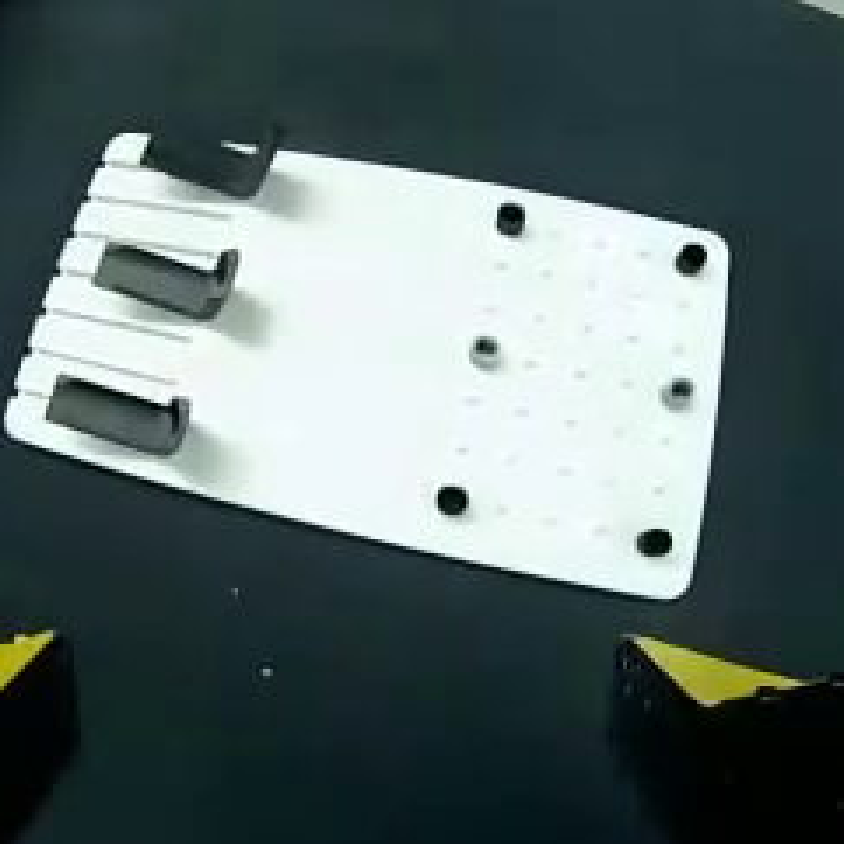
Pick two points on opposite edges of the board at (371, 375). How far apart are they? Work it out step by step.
True span: about 15.8 cm
Endpoints: (339, 534), (414, 173)
Span in pixels = sqrt((414 - 339)^2 + (534 - 173)^2) = 369 px
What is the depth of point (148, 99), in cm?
36.4
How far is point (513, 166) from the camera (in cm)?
32.5
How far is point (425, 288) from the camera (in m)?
0.304
